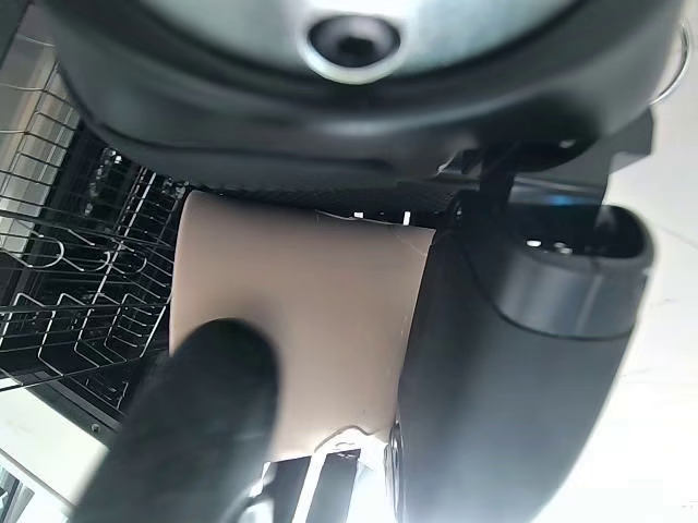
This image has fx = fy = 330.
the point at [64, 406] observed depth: 16 inches
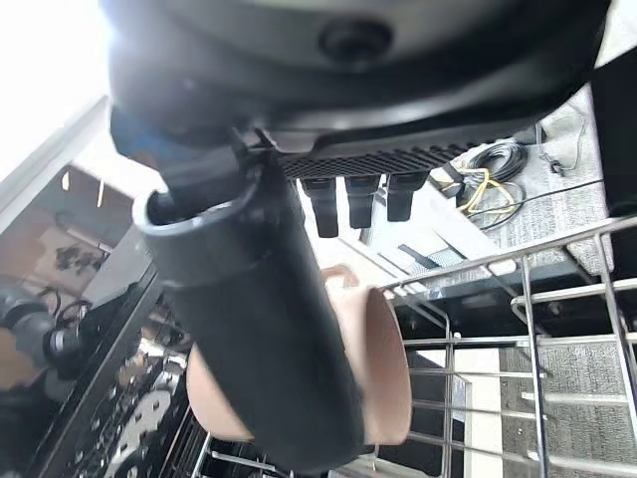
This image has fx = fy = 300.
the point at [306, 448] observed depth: 3 inches
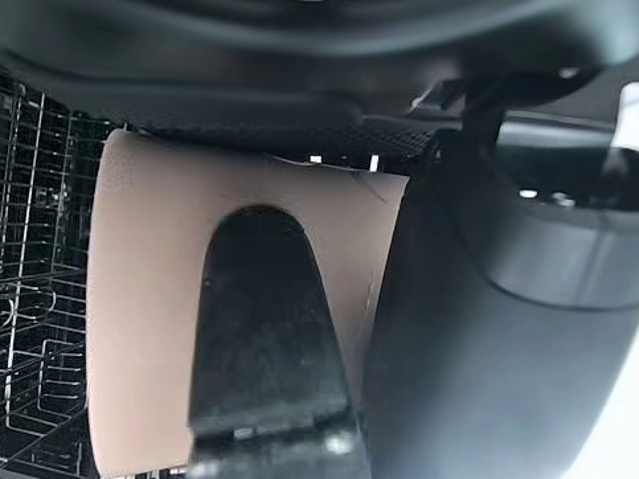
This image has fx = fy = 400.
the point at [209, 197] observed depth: 4 inches
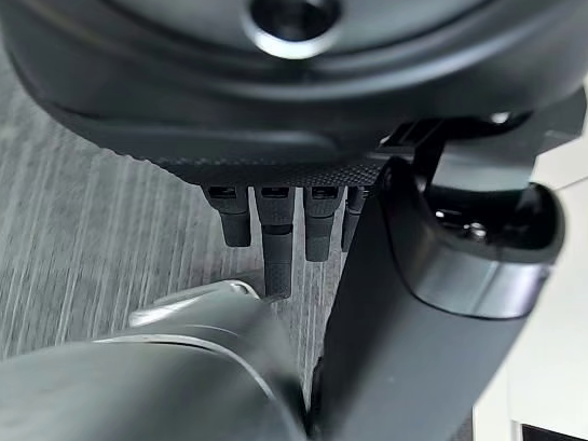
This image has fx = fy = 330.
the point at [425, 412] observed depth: 3 inches
